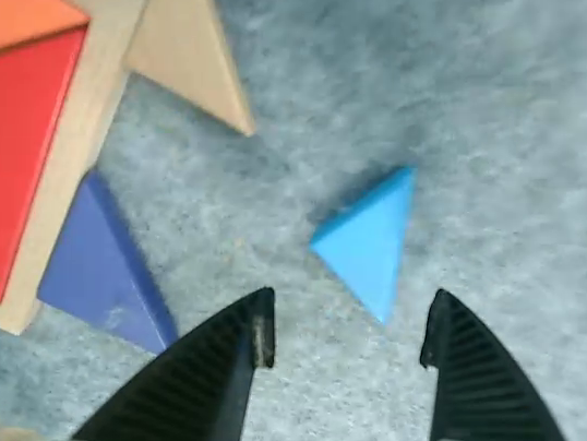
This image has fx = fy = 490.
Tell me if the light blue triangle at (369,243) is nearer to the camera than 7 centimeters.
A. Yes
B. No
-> B
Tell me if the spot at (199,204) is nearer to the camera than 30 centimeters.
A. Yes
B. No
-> A
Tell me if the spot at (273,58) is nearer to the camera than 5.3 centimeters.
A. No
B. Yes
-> A
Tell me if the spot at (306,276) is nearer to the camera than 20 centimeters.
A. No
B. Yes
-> B
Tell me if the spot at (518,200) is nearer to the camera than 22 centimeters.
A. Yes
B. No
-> A
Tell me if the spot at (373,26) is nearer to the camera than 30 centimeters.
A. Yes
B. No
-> A
